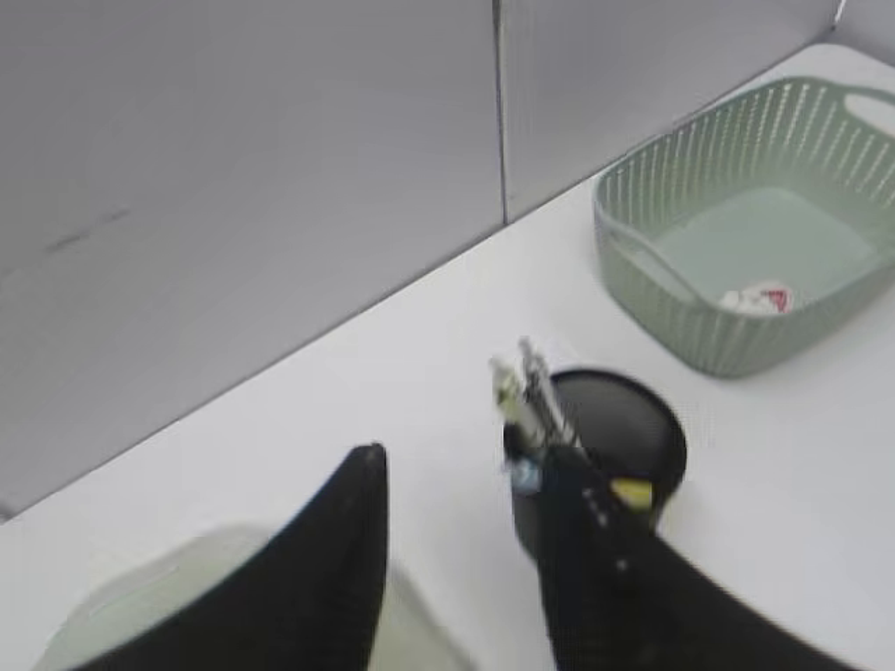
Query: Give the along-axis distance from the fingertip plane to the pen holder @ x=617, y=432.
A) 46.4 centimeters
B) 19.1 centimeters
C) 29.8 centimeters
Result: B
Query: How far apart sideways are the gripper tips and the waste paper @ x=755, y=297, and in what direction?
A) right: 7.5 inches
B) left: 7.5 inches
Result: A
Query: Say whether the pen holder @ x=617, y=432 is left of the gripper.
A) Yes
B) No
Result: B
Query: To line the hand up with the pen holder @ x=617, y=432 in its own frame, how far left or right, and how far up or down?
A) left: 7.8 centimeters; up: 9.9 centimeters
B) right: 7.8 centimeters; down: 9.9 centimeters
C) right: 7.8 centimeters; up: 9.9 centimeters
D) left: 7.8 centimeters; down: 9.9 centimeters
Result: B
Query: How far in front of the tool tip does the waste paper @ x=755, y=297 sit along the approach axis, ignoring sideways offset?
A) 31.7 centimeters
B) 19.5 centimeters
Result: A
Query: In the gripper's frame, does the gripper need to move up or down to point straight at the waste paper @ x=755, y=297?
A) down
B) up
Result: A
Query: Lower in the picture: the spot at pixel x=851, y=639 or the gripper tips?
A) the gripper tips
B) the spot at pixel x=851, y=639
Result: B
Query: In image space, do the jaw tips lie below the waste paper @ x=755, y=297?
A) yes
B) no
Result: A
